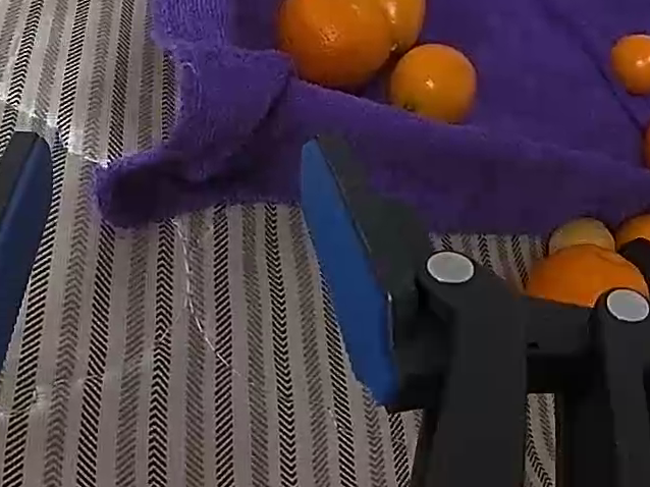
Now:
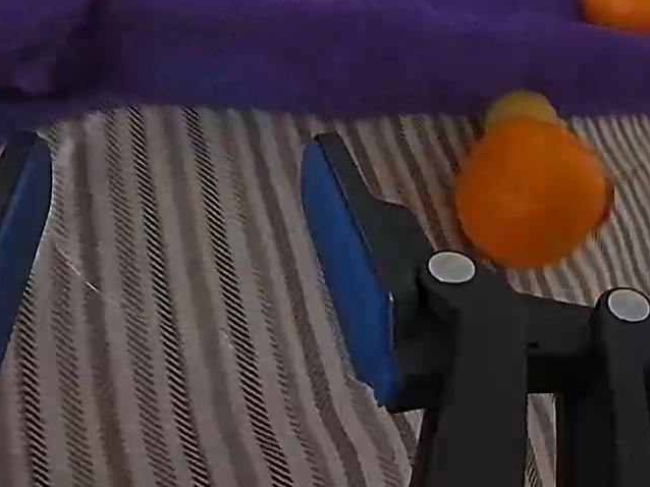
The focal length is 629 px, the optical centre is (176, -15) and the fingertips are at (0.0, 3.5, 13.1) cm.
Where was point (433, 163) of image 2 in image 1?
[506, 273]
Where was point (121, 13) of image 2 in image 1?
[287, 123]
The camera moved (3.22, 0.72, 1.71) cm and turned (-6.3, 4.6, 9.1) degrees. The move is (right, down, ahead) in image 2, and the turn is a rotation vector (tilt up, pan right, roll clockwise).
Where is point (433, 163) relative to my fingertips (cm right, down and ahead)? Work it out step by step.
In image 1: (506, 273)
Lens distortion: too large to triangulate
Depth ≈ 17.2 cm
Right of the camera ≈ 7.7 cm
Down from the camera ≈ 5.3 cm
From the fingertips = (right, down, depth) - fingertips = (7.7, 5.3, 17.2) - (0.0, 3.5, 13.1) = (7.7, 1.8, 4.1) cm
Between the fingers? no
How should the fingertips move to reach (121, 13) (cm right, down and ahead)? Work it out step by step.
In image 1: (287, 123)
Lens distortion: small
Without the rotation = (287, 123) rotated by (6.3, -4.6, -9.1) degrees = (249, 36)
Disparity in x = 249 - 121 = 128 px
Pixels from centre = 249 - 176 = 73 px
Depth = (focal length * move right - pixels from centre * move ahead) / disparity = (629 * 3.22 - 73 * 1.71) / 128 = (2025.38 - 124.83) / 128 = 1900.55 / 128 = 14.8 cm
Right of the camera = (x - centre x) * depth / focal length = (121 - 176) * 14.8 / 629 = -1.3 cm
Down from the camera = (y - centre y) * depth / focal length = (13 - (-15)) * 14.8 / 629 = 0.7 cm
From the fingertips = (right, down, depth) - fingertips = (-1.3, 0.7, 14.8) - (0.0, 3.5, 13.1) = (-1.3, -2.8, 1.7) cm
Between the fingers? no
